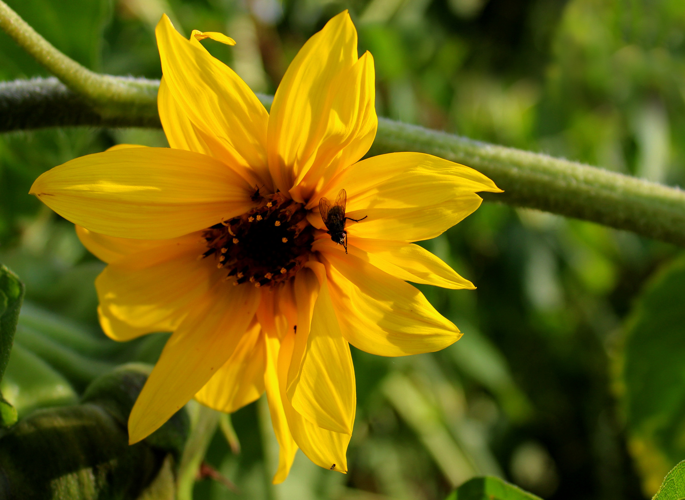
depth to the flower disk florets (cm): 18.5
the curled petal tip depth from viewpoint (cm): 16.3
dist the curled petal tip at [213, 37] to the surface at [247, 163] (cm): 2.5
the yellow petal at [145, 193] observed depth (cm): 16.5
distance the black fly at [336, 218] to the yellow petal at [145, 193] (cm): 3.5
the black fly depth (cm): 17.2
